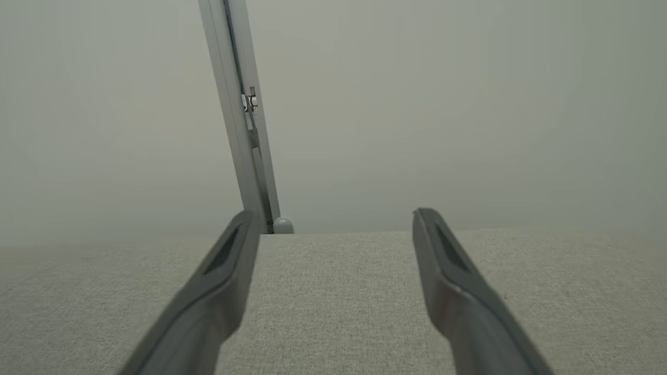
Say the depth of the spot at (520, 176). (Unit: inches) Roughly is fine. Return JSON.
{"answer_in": 26}
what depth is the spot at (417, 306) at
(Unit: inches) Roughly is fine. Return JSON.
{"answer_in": 12}
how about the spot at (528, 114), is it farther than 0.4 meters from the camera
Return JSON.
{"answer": true}
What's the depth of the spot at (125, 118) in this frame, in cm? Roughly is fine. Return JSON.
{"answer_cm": 70}
